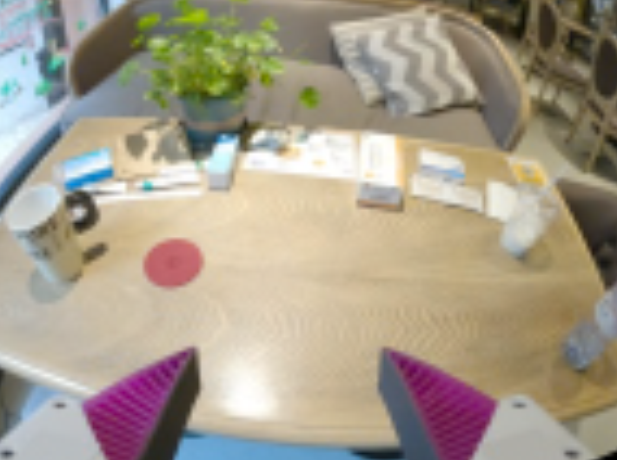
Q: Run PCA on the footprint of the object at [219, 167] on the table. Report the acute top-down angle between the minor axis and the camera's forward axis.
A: 90°.
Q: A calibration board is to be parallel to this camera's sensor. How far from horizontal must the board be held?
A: 43°.
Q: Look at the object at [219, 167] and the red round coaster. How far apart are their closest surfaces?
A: 4.9in.
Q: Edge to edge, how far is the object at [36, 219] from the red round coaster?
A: 3.6in.
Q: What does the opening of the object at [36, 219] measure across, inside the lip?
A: 3.4in.
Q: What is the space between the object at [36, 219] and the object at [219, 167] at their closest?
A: 9.3in.
